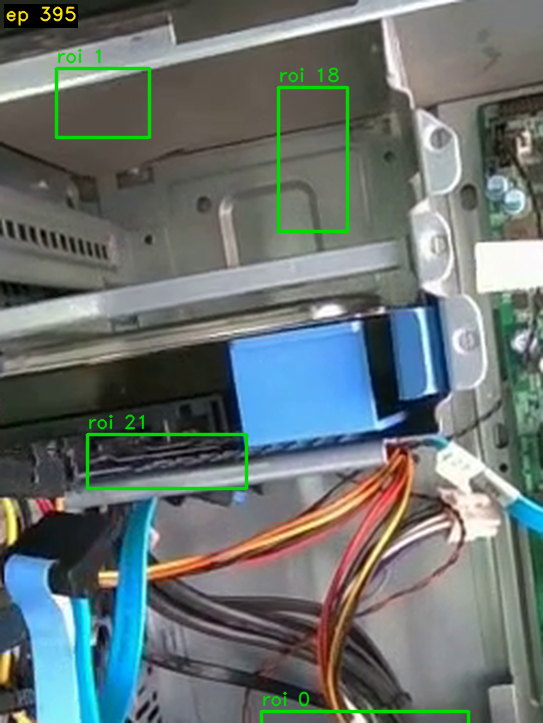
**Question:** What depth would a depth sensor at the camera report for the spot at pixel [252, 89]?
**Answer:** 0.266 m

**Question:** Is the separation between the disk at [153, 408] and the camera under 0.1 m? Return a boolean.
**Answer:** false

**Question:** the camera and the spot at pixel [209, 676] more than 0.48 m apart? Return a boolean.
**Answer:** false

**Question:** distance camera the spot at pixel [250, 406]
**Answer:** 0.170 m

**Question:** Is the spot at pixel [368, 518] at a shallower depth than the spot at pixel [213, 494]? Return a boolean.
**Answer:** true

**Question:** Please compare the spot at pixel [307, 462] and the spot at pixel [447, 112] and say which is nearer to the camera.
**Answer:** the spot at pixel [307, 462]

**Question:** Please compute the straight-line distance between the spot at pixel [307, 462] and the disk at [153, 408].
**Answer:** 0.034 m

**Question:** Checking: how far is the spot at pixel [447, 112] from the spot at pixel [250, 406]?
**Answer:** 0.182 m

